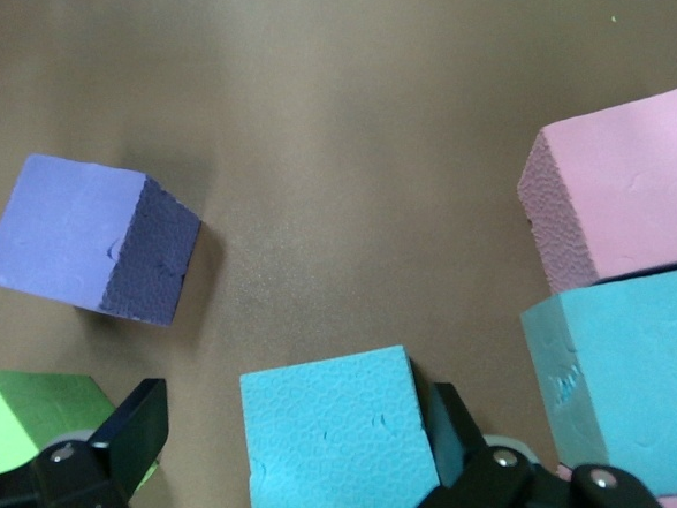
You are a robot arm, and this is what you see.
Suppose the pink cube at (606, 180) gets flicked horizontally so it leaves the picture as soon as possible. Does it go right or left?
Right
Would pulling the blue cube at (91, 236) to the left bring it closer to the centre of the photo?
No
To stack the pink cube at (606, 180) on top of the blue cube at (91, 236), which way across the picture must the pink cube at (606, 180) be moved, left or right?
Left
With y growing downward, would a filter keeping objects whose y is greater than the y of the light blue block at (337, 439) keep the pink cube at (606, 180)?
No
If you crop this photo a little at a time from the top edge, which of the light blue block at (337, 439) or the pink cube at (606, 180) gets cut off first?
The pink cube
